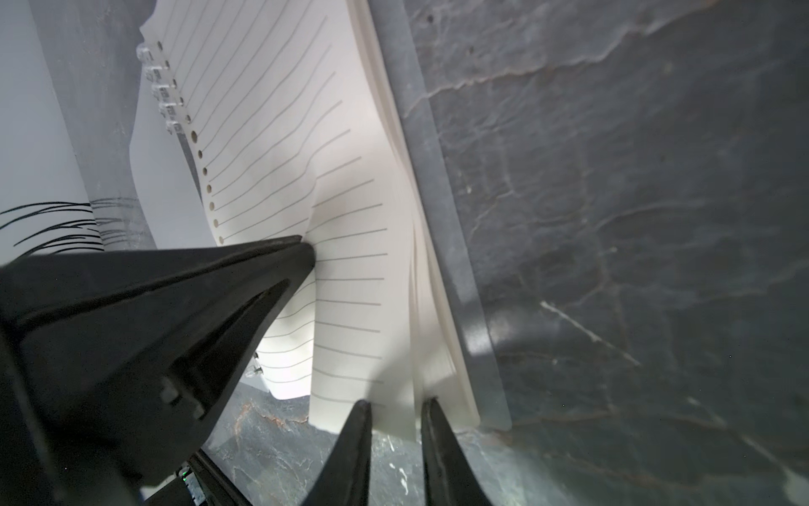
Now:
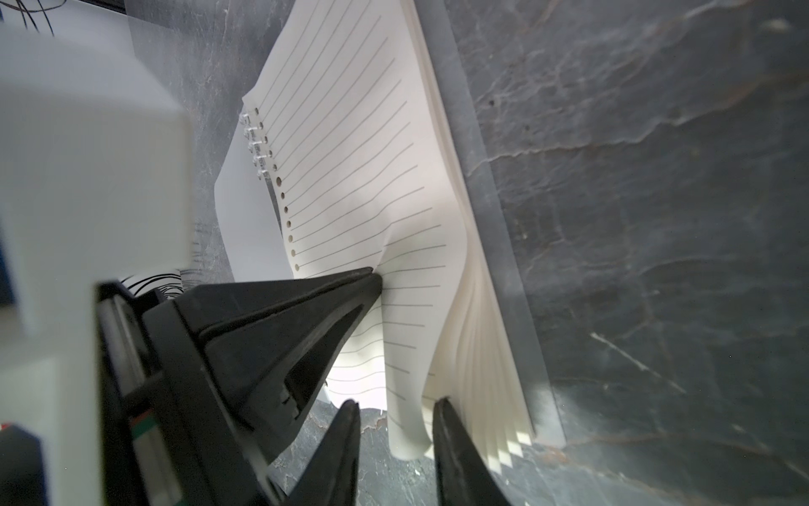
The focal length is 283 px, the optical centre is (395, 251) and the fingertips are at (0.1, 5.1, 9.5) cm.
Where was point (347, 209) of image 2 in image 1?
[271, 167]
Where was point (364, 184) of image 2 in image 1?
[289, 134]
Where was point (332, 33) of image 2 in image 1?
out of view
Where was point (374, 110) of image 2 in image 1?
[290, 34]
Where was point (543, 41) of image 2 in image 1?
out of view
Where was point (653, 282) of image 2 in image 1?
[611, 238]
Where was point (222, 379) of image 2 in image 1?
[42, 384]
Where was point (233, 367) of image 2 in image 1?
[65, 366]
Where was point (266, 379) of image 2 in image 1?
[123, 379]
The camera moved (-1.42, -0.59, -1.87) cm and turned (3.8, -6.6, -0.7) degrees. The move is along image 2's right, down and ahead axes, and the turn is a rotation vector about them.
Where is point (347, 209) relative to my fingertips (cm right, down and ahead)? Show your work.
Same point in image 1: (271, 167)
Lens distortion: small
With the camera's turn undone = (271, 167) rotated by (-3.8, 6.6, 0.7) degrees = (311, 189)
Parallax in x = 311 - 347 = -36 px
Pixels from centre = 311 - 395 = -84 px
Depth = (focal length × move right - pixels from centre × move ahead) / parallax = (283 × (-1.42) - (-84) × (-1.87)) / (-36) = (-401.86 - 157.08) / (-36) = -558.94 / (-36) = 15.5 cm
Right of the camera ≈ -2.6 cm
Down from the camera ≈ -2.1 cm
Offset = (right, down, depth) - fingertips = (-2.6, -2.1, 15.5) - (0.1, 5.1, 9.5) = (-2.7, -7.2, 6.0) cm
Would the fingertips close on that exact spot? no
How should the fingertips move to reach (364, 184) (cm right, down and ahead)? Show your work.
Same point in image 1: (289, 134)
Lens distortion: small
With the camera's turn undone = (289, 134) rotated by (-3.8, 6.6, 0.7) degrees = (328, 158)
Parallax in x = 328 - 364 = -36 px
Pixels from centre = 328 - 395 = -67 px
Depth = (focal length × move right - pixels from centre × move ahead) / parallax = (283 × (-1.42) - (-67) × (-1.87)) / (-36) = (-401.86 - 125.29) / (-36) = -527.15 / (-36) = 14.6 cm
Right of the camera ≈ -1.6 cm
Down from the camera ≈ -3.2 cm
Offset = (right, down, depth) - fingertips = (-1.6, -3.2, 14.6) - (0.1, 5.1, 9.5) = (-1.7, -8.3, 5.1) cm
Would the fingertips close on that exact spot? no
